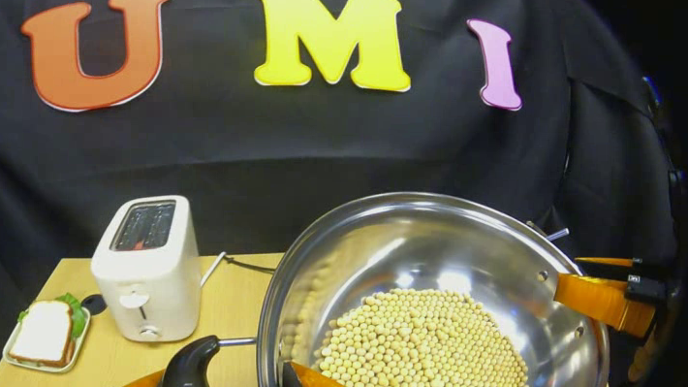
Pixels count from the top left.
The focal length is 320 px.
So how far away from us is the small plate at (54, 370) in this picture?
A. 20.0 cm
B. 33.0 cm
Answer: A.
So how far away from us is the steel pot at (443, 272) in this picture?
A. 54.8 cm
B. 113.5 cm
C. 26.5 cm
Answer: C.
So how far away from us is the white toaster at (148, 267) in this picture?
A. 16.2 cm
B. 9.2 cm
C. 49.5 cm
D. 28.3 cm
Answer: D.
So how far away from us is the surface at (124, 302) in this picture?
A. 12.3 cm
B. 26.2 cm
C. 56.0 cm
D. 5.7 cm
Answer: B.
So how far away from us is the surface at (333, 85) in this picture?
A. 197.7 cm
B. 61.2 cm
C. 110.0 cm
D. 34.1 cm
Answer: B.
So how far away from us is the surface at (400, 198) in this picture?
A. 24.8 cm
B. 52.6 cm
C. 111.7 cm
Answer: A.
